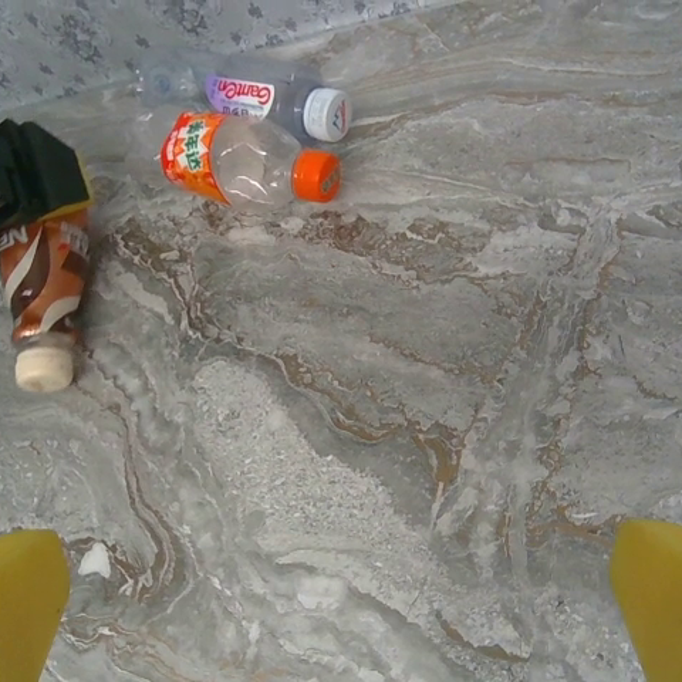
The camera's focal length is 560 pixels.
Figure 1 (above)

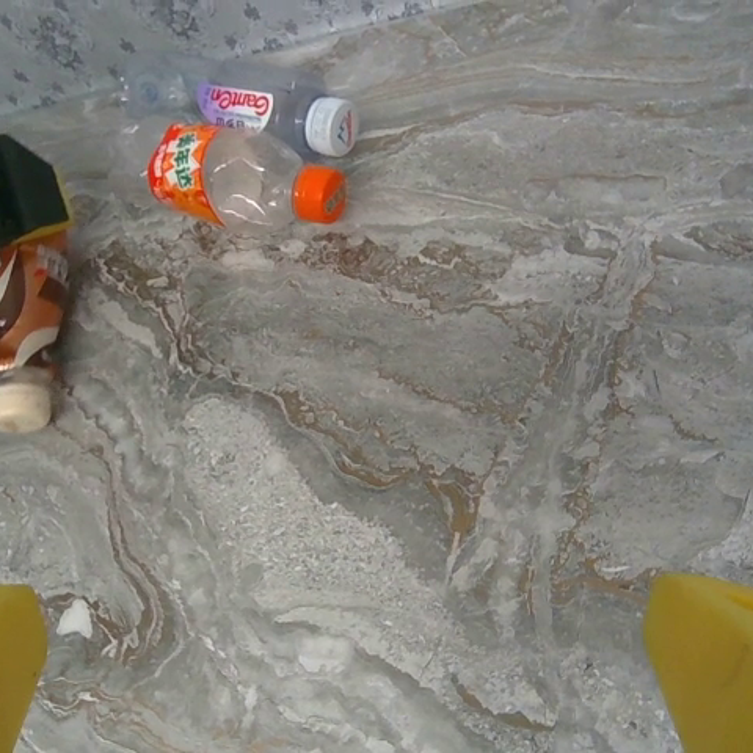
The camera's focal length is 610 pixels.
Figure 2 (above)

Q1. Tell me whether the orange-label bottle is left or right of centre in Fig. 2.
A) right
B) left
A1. B)

